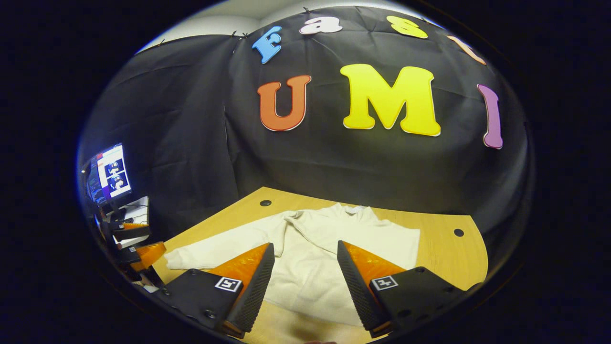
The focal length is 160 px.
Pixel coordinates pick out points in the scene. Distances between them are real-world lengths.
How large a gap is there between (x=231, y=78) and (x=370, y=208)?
1.186 m

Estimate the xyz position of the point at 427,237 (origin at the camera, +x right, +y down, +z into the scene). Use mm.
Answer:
(425, 241, 362)

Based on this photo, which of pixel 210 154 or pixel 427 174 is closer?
pixel 427 174

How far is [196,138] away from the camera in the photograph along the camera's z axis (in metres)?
0.743

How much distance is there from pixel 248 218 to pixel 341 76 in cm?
75.2

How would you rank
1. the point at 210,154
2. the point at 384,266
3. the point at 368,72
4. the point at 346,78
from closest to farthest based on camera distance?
the point at 384,266 → the point at 368,72 → the point at 346,78 → the point at 210,154

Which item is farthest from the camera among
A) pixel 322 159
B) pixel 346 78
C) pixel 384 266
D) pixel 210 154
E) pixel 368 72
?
pixel 210 154

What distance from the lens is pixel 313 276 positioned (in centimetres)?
28.9

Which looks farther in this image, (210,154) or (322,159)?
(210,154)

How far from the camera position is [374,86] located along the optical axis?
420mm

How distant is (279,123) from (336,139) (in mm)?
306

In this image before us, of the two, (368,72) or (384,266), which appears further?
(368,72)

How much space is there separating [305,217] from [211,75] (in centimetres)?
113.0

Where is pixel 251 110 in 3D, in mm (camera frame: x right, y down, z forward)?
(-307, -421, 752)

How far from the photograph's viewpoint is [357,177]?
59.2cm

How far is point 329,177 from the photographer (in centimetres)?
66.3

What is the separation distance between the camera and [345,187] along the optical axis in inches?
25.10

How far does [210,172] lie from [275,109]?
0.608m

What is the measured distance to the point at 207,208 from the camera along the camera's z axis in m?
0.890

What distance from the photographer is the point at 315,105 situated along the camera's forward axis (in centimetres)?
57.3

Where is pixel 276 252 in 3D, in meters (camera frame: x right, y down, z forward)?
(-0.080, 0.240, 0.369)

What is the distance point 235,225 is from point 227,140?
2.080 feet

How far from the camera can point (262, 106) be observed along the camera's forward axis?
28.25 inches
